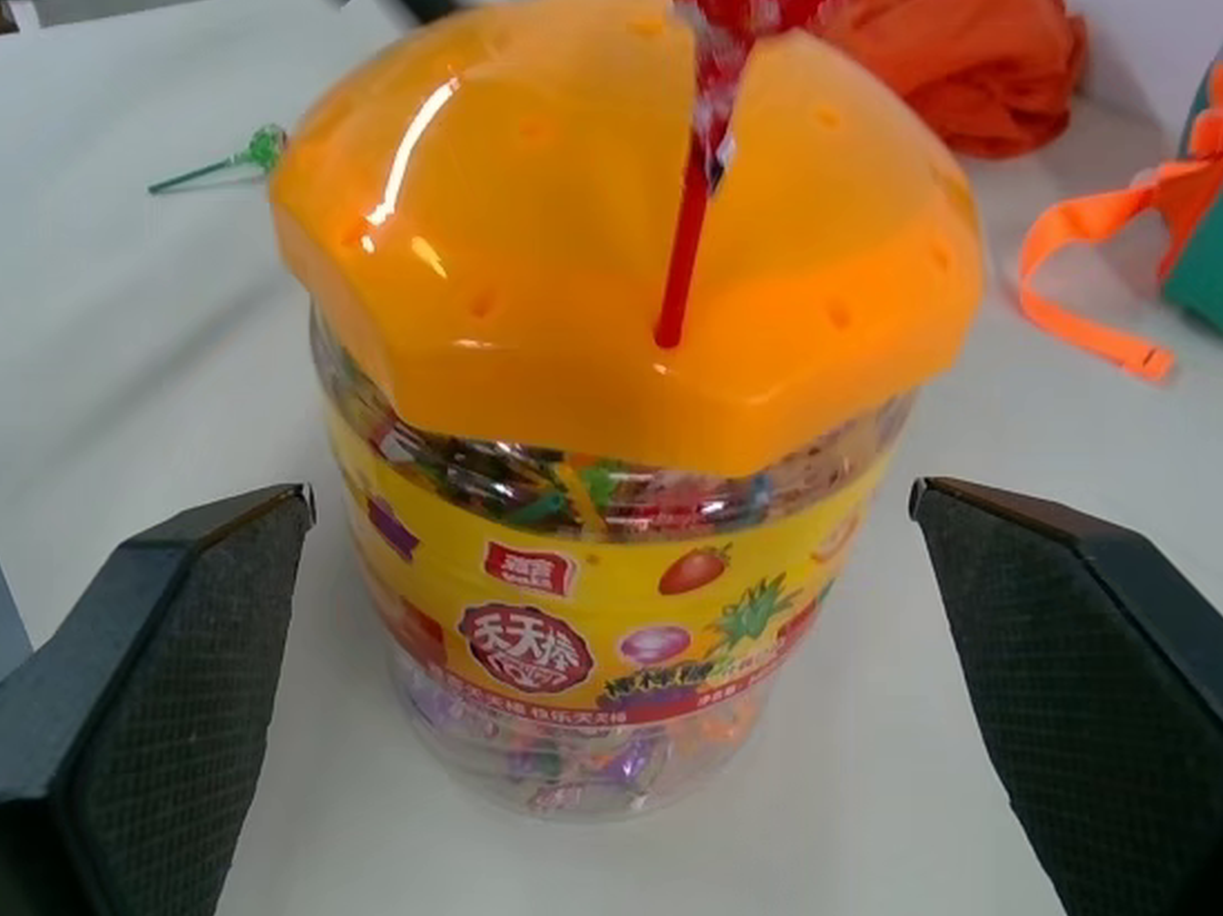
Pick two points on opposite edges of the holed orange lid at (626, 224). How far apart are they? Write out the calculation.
Physical size ≈ 13.7 cm
Edge pixels: (278, 172), (981, 277)
Size in the image = √((981 − 278)² + (277 − 172)²) = 711 px
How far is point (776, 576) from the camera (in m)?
0.192
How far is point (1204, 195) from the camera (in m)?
0.447
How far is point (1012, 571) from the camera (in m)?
0.083
